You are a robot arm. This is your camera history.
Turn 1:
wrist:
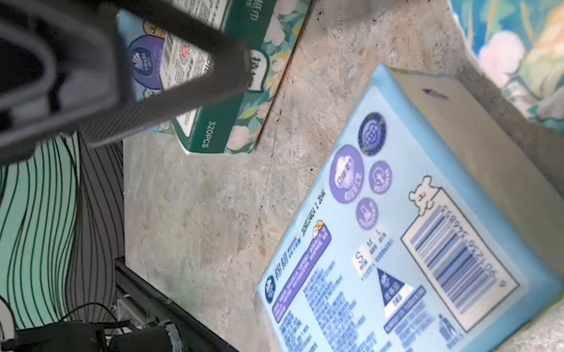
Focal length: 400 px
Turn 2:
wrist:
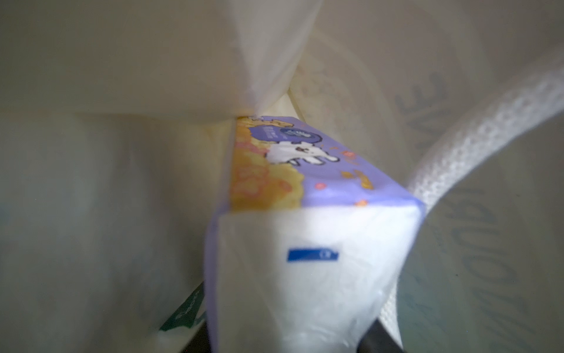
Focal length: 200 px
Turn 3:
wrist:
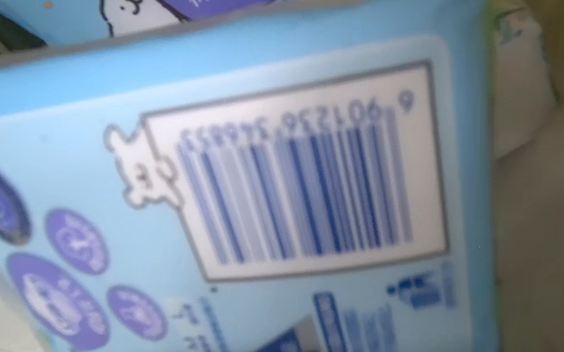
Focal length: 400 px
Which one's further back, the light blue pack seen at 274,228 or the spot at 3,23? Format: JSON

{"estimate": "spot at 3,23"}

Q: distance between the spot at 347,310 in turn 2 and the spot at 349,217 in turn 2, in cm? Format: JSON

{"estimate_cm": 2.8}

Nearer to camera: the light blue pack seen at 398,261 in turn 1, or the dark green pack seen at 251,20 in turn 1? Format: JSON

{"estimate": "light blue pack"}

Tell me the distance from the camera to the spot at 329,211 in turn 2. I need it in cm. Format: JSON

{"estimate_cm": 5.0}

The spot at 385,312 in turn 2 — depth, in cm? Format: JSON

{"estimate_cm": 7.0}

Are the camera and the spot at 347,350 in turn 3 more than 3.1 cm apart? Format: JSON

{"estimate": true}

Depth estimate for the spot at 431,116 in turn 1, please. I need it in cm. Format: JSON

{"estimate_cm": 13.4}

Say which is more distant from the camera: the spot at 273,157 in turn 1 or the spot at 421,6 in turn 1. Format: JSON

{"estimate": "spot at 273,157 in turn 1"}

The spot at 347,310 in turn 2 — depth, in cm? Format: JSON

{"estimate_cm": 5.8}

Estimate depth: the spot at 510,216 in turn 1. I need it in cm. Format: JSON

{"estimate_cm": 10.9}

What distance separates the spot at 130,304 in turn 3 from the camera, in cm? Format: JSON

{"estimate_cm": 8.3}

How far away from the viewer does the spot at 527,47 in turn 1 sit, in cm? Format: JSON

{"estimate_cm": 10.1}

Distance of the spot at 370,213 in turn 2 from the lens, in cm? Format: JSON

{"estimate_cm": 5.2}

